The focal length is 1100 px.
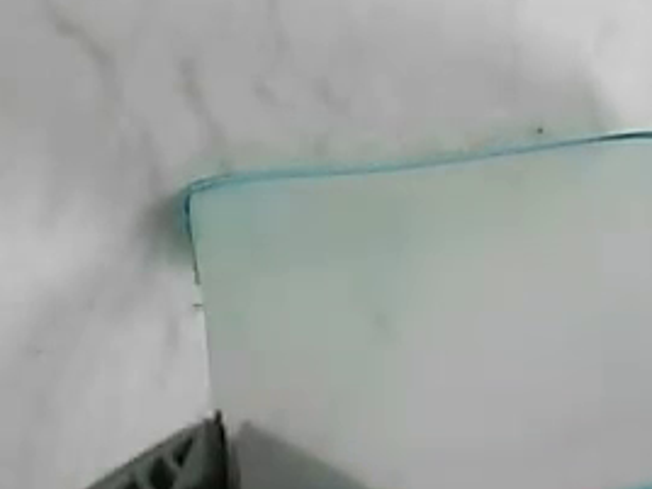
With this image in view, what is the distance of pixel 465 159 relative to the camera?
258 mm

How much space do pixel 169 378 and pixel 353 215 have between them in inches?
3.22

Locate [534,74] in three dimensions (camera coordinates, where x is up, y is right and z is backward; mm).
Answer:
(42, 52, -276)

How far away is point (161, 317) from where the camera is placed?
270mm

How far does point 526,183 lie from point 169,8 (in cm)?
10.4

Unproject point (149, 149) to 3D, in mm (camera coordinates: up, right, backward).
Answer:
(24, -44, -272)

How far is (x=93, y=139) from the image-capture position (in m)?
0.272

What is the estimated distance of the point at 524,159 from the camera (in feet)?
0.819

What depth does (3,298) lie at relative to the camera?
26.9cm

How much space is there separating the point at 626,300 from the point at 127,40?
0.142 m

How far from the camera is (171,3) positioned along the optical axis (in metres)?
0.274

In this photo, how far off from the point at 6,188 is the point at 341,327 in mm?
116

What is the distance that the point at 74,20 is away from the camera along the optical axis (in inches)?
10.76

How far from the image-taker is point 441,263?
0.199 metres

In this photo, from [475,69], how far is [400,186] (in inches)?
2.17

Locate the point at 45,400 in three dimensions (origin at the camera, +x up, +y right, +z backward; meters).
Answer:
(-0.038, -0.069, -0.268)

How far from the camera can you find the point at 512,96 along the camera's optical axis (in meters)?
0.276
